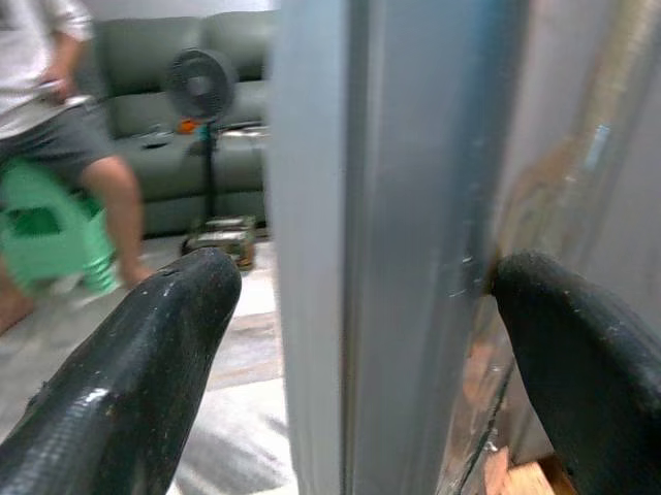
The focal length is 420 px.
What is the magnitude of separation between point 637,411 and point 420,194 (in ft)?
0.165

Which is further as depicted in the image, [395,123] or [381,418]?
[381,418]

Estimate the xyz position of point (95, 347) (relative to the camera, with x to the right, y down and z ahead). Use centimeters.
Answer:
(-3.5, 1.5, 6.2)

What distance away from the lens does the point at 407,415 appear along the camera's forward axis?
11.5 centimetres

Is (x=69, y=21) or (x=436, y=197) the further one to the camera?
(x=69, y=21)

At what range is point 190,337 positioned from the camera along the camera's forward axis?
0.076 meters

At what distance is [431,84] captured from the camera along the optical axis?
0.259 feet

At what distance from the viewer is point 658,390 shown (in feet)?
0.175

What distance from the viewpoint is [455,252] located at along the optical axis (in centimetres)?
9.2

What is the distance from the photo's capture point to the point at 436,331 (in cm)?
10.0

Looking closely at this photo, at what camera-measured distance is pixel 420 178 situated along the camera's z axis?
85 millimetres

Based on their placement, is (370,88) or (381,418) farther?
(381,418)

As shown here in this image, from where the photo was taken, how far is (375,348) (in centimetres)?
10.7

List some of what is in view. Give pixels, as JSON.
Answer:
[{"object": "fan", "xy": [201, 89]}, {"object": "person", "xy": [52, 102]}]

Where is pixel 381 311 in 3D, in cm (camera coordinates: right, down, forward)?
(1.2, 1.6, 10.1)

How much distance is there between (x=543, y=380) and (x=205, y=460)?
980 mm

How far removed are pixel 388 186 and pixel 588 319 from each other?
0.044 meters

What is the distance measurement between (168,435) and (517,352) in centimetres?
7.2
